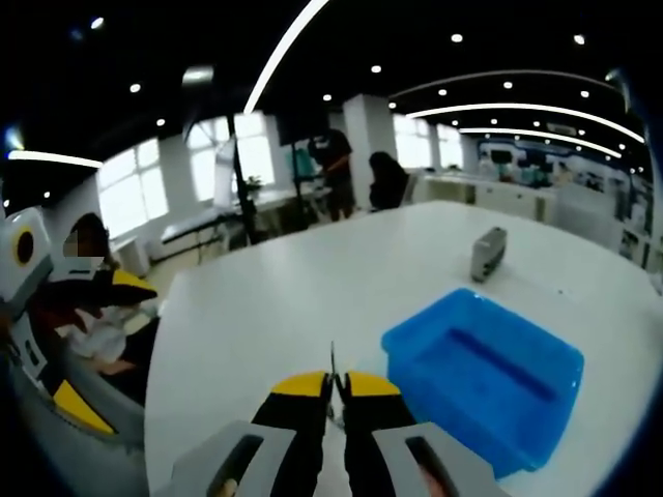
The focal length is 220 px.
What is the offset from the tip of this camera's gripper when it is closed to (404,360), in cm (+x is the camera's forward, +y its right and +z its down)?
(2.4, 4.9, 1.1)

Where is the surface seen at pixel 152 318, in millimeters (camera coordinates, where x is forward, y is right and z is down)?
(588, -667, 198)

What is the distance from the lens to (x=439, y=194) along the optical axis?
9.407 ft

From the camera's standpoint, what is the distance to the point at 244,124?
135.03 inches

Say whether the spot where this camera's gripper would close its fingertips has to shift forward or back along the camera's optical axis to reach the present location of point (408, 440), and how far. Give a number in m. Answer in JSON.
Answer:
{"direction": "back", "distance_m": 0.079}

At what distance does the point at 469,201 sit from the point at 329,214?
2.497m

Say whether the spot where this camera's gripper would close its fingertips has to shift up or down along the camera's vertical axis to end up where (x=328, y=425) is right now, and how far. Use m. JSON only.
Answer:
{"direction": "down", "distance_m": 0.074}

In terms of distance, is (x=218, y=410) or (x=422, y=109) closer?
(x=218, y=410)

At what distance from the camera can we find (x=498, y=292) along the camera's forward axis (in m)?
0.275

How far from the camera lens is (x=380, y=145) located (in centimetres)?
351.4

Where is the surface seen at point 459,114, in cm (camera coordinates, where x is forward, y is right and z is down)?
(375.7, 305.4, -366.1)

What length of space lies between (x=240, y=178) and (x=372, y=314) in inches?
28.47

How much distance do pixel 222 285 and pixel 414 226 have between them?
21.50 inches

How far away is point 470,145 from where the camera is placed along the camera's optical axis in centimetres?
476.8

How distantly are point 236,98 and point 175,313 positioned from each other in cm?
421.3

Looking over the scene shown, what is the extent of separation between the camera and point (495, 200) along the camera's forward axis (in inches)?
73.57

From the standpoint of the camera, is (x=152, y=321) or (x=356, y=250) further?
(x=152, y=321)

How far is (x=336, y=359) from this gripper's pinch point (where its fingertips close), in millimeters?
104

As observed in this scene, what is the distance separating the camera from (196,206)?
11.723ft

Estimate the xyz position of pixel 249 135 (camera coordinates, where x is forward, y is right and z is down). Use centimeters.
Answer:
(354.7, -166.7, -255.0)

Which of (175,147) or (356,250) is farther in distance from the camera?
(175,147)

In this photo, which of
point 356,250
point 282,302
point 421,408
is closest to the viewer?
point 421,408

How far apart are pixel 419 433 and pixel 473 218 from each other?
2.631 ft

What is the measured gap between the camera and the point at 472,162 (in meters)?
4.962

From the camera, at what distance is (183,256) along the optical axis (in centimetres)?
353.8

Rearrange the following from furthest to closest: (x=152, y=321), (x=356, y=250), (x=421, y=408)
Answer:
(x=152, y=321), (x=356, y=250), (x=421, y=408)

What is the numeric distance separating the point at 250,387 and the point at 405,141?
5375 millimetres
